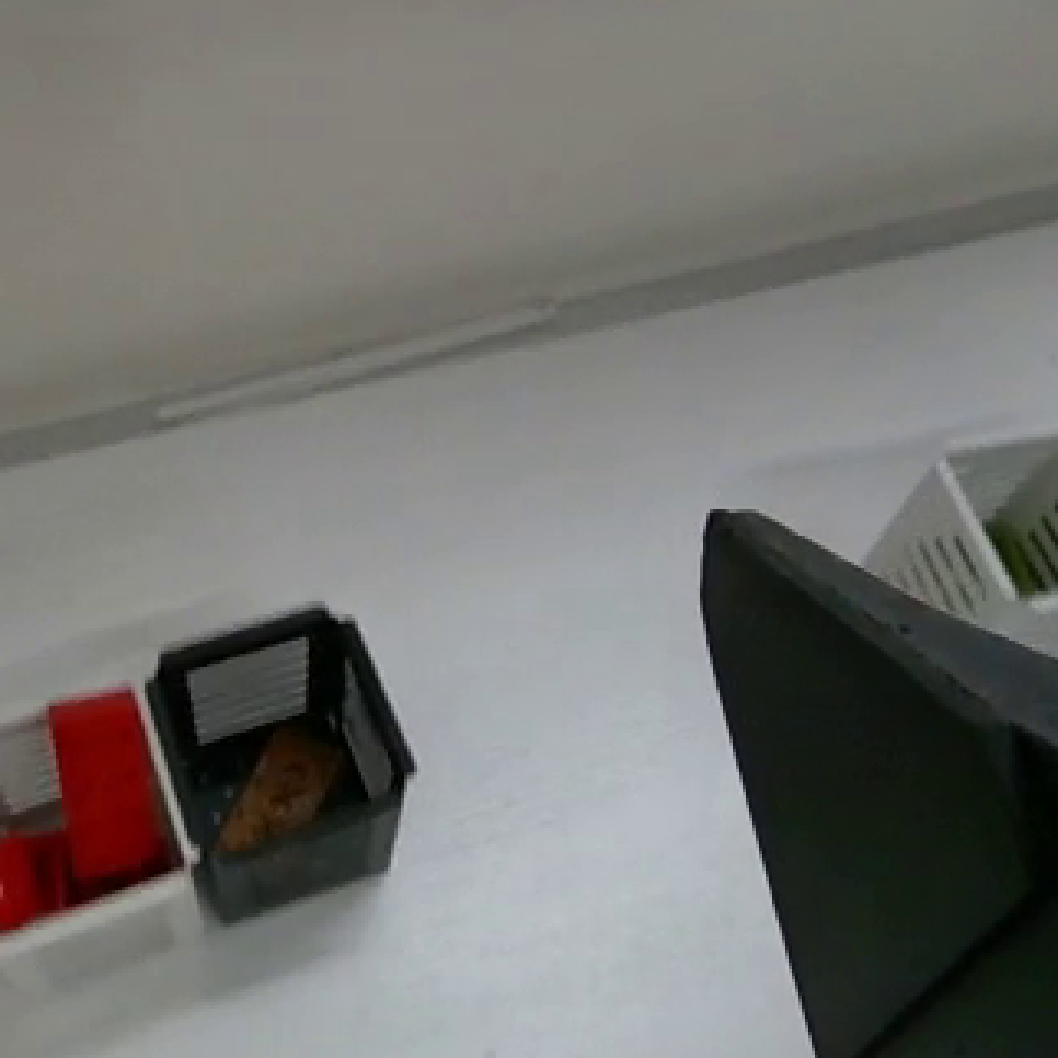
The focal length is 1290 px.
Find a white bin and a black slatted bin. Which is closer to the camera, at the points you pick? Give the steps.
White bin: at (1049, 494), depth ~ 60.2 cm
Black slatted bin: at (297, 671), depth ~ 53.7 cm
Compare the depths: 53.7 < 60.2
Closer: black slatted bin
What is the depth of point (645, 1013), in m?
0.523
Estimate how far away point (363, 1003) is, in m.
0.522
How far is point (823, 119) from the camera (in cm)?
70.3
